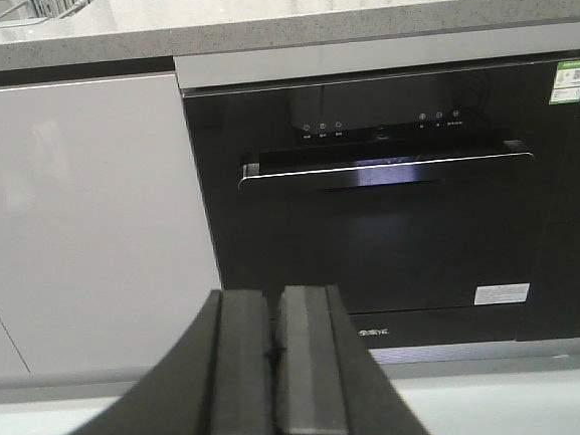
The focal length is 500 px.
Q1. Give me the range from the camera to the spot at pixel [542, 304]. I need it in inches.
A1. Somewhere near 40.6 in.

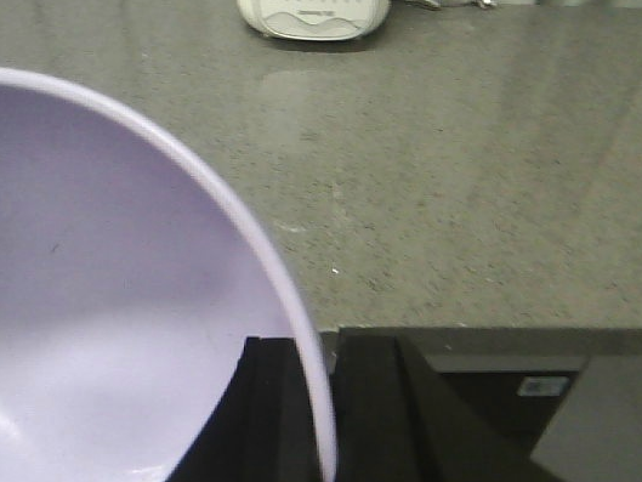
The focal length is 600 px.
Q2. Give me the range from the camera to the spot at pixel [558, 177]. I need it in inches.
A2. Somewhere near 23.8 in.

